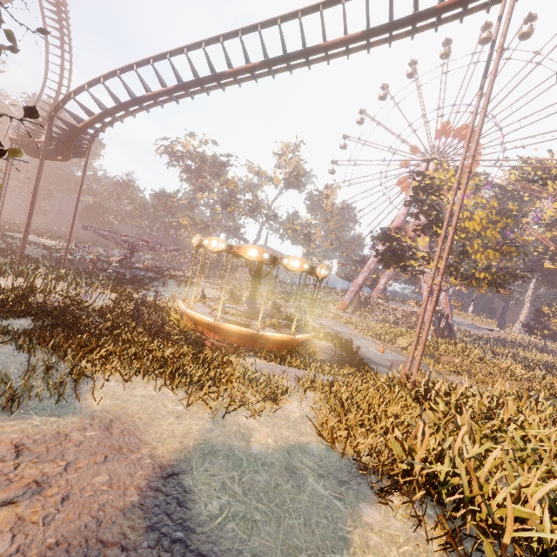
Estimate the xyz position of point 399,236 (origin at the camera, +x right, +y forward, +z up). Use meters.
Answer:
(12.21, 28.20, 4.27)

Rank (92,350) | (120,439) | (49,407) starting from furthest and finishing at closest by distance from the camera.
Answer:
(92,350)
(49,407)
(120,439)

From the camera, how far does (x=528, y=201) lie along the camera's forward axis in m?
59.4

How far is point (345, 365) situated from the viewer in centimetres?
1377

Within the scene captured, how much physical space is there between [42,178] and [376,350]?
291 ft

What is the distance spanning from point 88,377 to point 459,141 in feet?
175

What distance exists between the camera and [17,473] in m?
3.30

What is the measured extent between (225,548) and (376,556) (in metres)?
1.84

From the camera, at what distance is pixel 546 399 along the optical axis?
16.8 metres

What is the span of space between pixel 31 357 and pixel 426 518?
803 centimetres

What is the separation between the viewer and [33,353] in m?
6.07

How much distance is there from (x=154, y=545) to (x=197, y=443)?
168 centimetres

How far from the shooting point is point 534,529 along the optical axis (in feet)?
13.2

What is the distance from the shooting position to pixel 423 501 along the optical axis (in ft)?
13.9

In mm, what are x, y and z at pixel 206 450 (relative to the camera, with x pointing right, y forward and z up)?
(-1150, 4461, -2753)

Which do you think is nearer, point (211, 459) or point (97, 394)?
point (211, 459)

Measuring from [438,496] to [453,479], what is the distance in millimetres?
430

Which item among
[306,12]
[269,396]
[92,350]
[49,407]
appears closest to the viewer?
[49,407]

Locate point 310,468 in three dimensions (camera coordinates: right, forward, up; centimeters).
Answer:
(53, 462, -316)

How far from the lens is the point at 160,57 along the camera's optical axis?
1335cm

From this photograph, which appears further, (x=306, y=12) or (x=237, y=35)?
(x=237, y=35)

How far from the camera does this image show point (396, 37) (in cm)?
1244

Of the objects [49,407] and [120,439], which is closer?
[120,439]
